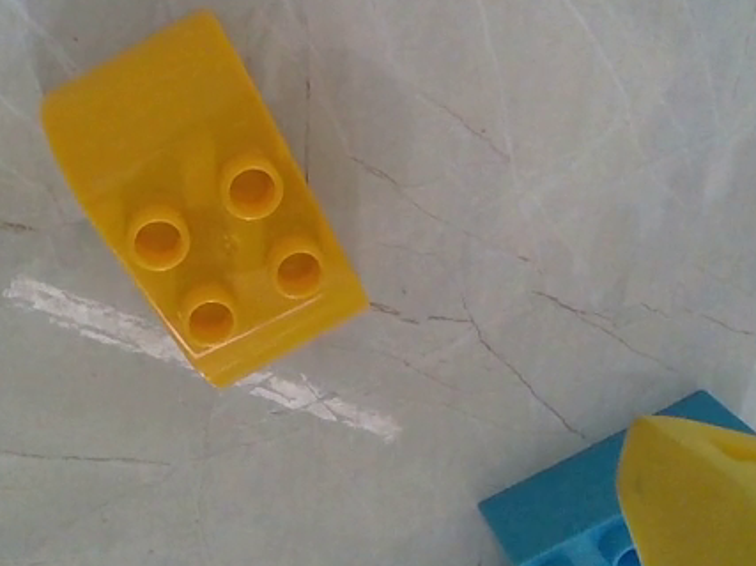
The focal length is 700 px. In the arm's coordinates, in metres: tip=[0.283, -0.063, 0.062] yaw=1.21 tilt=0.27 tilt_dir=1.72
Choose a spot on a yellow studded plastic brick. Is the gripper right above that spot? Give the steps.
Yellow studded plastic brick: at (208, 198)
Going straight down, the gripper lands at: (258, 344)
Error right in the image ≈ -0.007 m
Error up in the image ≈ 0.028 m
Image right, in the arm's axes = (cos(yaw), sin(yaw)) = (cos(1.21), sin(1.21)) = (0.353, 0.936)
Image up, in the arm's axes = (-sin(yaw), cos(yaw)) = (-0.936, 0.353)
Move = error right × image right + error up × image up = -0.007 × (0.353, 0.936) + 0.028 × (-0.936, 0.353) = (-0.029, 0.003) m
New position = tip + move = (0.283, -0.063) + (-0.029, 0.003) = (0.254, -0.060) m
Distance to move = √((-0.029)² + 0.003²) = 0.029 m
Lined up (within 0.02 m)? 0.029 ≥ 0.02, so no
